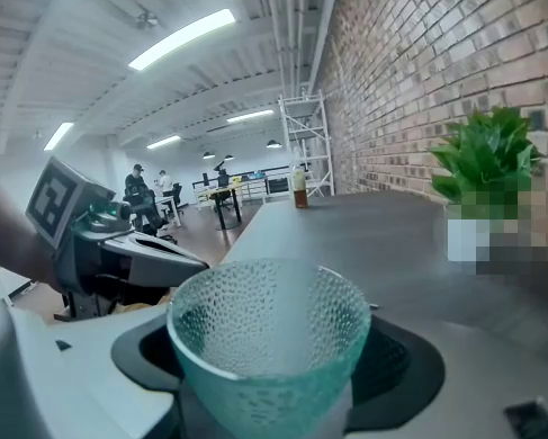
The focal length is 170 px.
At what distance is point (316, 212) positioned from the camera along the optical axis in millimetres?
677

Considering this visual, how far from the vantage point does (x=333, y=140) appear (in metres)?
2.080

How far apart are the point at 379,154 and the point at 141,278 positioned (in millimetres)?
1299

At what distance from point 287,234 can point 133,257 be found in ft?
1.366

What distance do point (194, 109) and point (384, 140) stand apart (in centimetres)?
393.5

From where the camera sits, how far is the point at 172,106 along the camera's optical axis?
3194mm

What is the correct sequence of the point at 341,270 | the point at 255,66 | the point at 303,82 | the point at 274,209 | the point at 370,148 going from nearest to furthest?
the point at 341,270, the point at 274,209, the point at 370,148, the point at 255,66, the point at 303,82

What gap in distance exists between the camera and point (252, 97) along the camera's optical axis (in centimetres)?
351.3

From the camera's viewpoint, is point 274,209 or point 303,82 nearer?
point 274,209

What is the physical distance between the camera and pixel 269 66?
2.604 meters

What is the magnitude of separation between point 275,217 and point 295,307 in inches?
23.12

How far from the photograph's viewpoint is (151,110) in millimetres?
3140

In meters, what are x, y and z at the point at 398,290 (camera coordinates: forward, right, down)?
(0.220, 0.195, 0.111)

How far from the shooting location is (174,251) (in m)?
0.167

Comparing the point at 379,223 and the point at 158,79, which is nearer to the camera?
the point at 379,223

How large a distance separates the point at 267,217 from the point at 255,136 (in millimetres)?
4534

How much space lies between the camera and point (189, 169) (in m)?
4.872

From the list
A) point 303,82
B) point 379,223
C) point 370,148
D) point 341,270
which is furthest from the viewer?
point 303,82

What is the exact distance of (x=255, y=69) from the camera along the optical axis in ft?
8.578

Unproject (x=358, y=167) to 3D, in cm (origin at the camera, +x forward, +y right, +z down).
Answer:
(141.7, 76.6, -47.4)

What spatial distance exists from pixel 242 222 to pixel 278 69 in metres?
3.189

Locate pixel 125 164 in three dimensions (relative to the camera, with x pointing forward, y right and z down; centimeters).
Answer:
(396.6, -446.0, -165.4)
